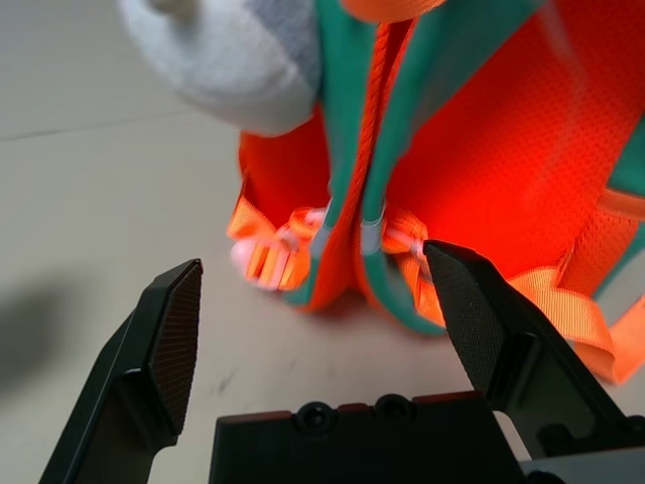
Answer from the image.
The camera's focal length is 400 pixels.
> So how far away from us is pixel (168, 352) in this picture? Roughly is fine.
Looks like 9 cm.
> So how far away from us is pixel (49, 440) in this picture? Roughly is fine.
Looks like 22 cm.
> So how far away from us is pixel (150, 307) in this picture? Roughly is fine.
Looks like 9 cm.
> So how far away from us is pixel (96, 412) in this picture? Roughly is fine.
Looks like 7 cm.
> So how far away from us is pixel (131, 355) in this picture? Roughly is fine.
Looks like 8 cm.
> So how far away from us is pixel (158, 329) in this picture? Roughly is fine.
Looks like 9 cm.
